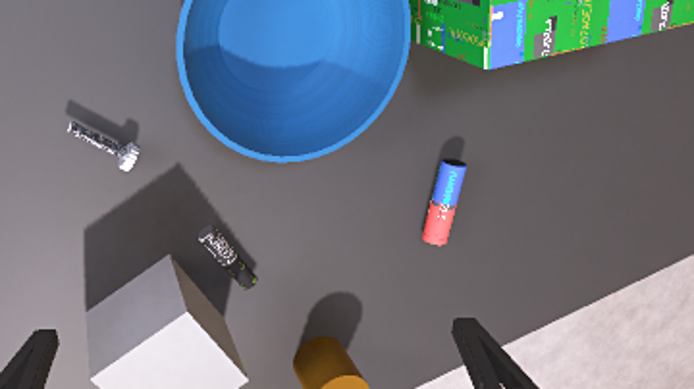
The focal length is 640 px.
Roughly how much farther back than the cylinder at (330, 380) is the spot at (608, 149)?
Roughly 6.1 cm.

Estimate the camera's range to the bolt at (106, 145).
The camera is 29.5 cm from the bolt at (106, 145).

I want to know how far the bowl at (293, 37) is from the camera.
About 31.7 cm from the camera.

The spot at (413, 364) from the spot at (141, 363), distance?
21.1 cm

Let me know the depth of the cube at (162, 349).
Maybe 29.7 cm.

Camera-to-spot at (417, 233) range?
Its depth is about 40.3 cm.

